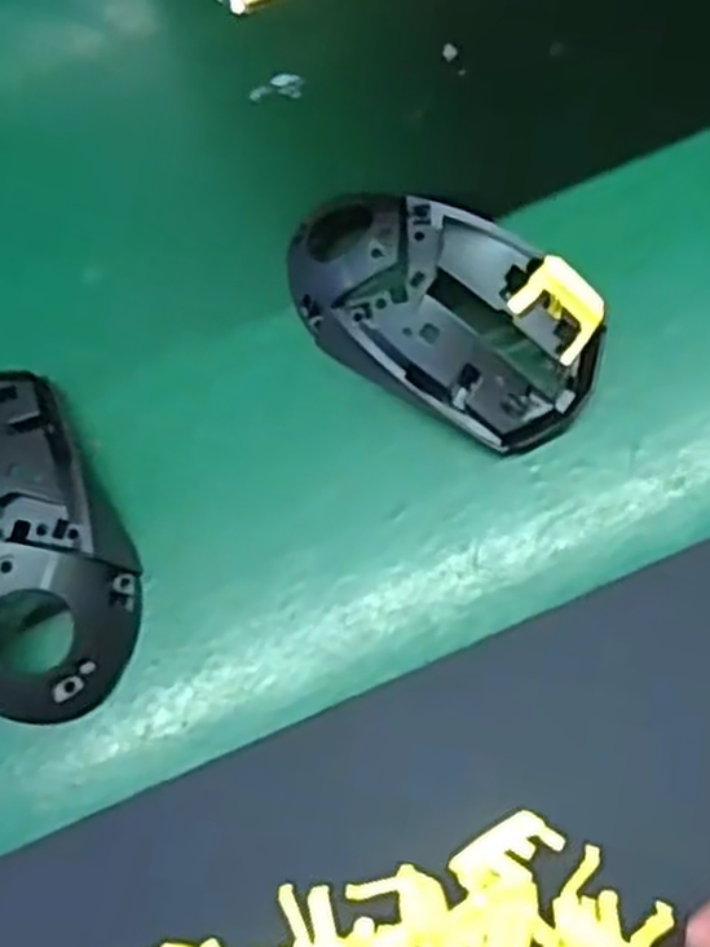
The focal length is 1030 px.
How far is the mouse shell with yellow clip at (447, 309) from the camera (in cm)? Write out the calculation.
Endpoints: (295, 231), (591, 395)
True size ~ 11.5 cm
Size in pixels = sqrt((591 - 295)**2 + (395 - 231)**2) = 338 px
Distance = focal length * true size / size in pixels = 1030 * 11.5 / 338 = 35.0 cm
